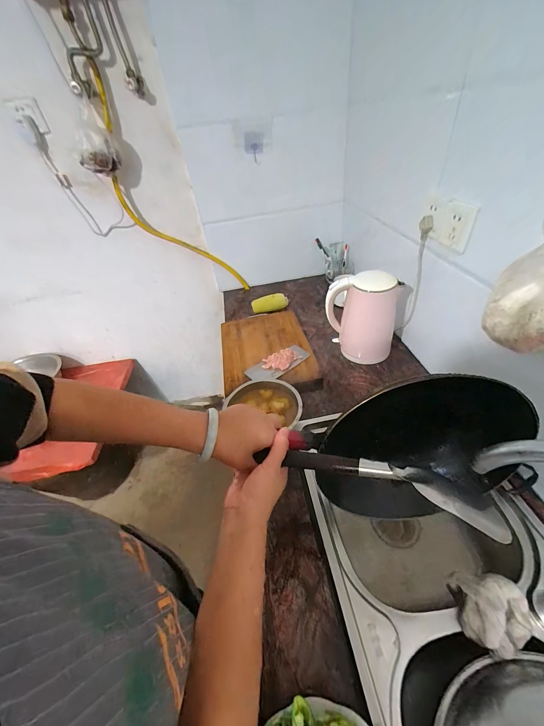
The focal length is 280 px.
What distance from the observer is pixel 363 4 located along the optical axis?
2.311 feet

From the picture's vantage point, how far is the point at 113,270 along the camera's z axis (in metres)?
1.279

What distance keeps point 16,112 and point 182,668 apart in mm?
1569

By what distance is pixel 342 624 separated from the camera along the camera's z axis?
1.442ft

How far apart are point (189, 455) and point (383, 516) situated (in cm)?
138.0

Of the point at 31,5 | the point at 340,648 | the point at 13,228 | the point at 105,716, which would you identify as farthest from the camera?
the point at 13,228

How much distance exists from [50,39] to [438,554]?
1.913 m

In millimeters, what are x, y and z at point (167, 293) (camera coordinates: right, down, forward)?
(-517, -343, 1376)

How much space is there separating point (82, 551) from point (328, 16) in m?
1.005

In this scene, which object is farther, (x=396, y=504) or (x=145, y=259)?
(x=145, y=259)

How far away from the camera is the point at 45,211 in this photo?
1175 millimetres

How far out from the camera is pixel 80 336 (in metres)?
1.455

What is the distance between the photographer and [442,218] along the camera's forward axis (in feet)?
1.973

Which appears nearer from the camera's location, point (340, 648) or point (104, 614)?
point (104, 614)

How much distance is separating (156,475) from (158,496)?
11.7 centimetres

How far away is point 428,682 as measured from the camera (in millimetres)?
486

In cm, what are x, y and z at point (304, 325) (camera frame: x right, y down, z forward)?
(12.5, -14.3, 105.6)

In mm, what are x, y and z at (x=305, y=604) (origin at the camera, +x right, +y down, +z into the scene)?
(55, 402, 462)

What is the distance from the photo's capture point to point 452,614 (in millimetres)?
433

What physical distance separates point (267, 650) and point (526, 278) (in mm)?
668

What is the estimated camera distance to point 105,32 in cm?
110.0

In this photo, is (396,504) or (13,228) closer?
(396,504)

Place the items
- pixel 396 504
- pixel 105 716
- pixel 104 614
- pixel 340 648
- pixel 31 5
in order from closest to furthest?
pixel 105 716 < pixel 104 614 < pixel 340 648 < pixel 396 504 < pixel 31 5
